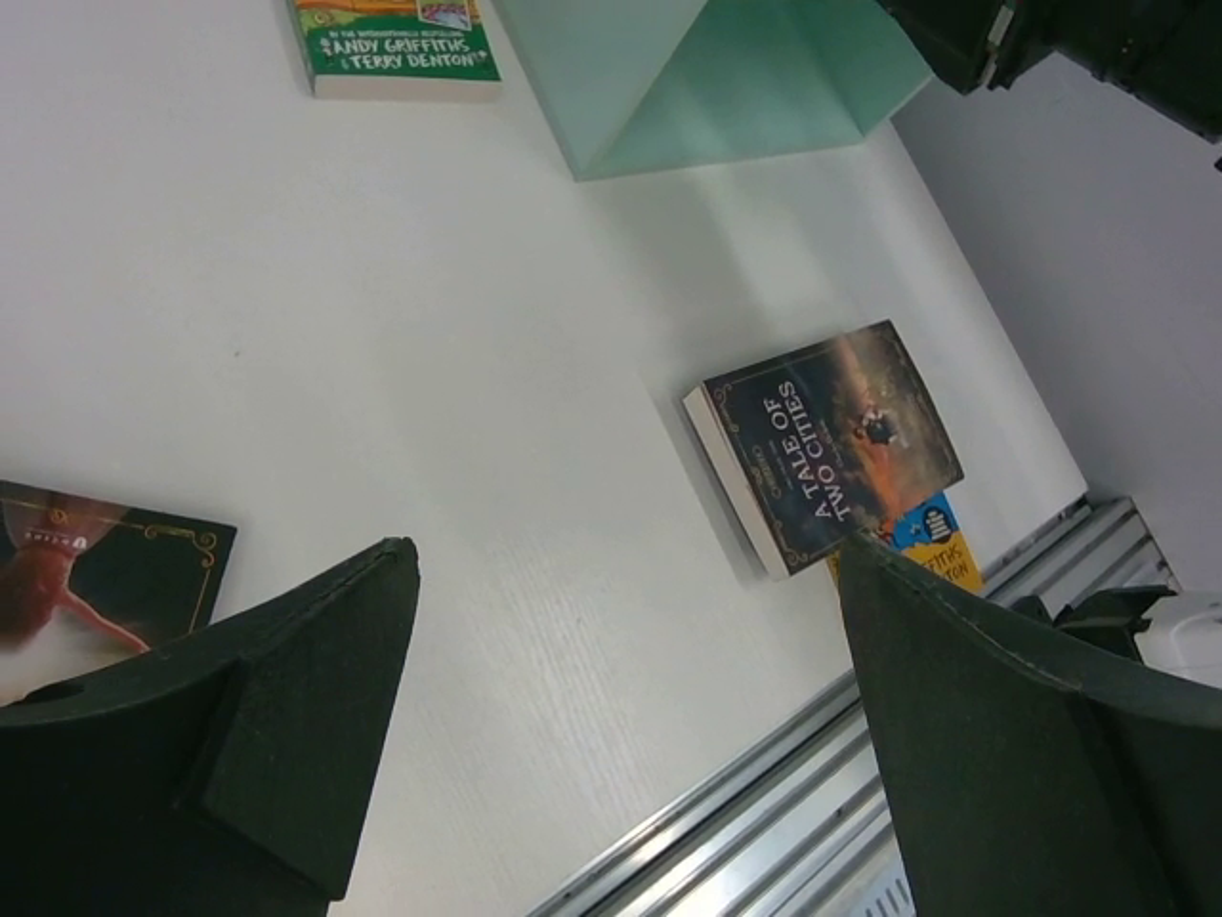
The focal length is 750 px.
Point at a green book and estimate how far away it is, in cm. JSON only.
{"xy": [392, 39], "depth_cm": 51.3}
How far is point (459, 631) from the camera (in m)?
0.437
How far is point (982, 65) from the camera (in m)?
0.417
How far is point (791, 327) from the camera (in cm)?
62.8
